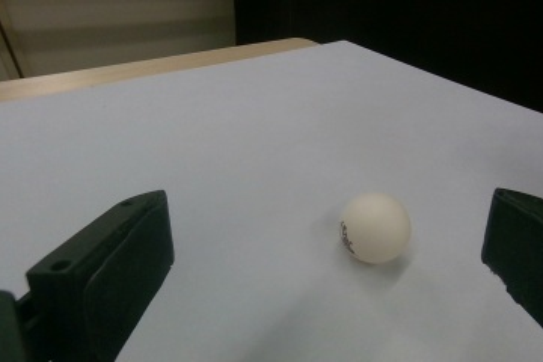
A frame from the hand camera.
Prompt: I'm wondering whether the white ball at <374, 219> is less wide than 0.08 m.
Response: yes

